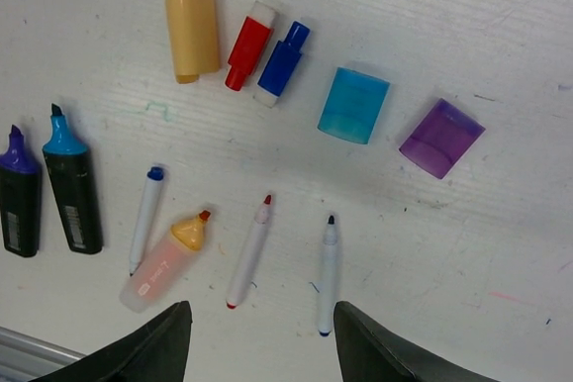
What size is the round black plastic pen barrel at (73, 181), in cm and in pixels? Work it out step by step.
Real size ≈ 9.7 cm
Endpoints: (53, 105), (93, 253)
Size in the image = √((93 - 53)² + (253 - 105)²) = 153 px
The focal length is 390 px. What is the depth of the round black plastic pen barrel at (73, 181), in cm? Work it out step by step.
Depth = focal length × real size / size in the image = 390 × 9.7 / 153 = 24.7 cm
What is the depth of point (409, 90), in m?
0.188
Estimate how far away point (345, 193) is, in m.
0.219
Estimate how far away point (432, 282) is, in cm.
23.4
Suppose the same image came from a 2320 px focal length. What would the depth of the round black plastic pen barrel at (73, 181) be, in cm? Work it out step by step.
Depth = focal length × real size / size in the image = 2320 × 9.7 / 153 = 147.1 cm
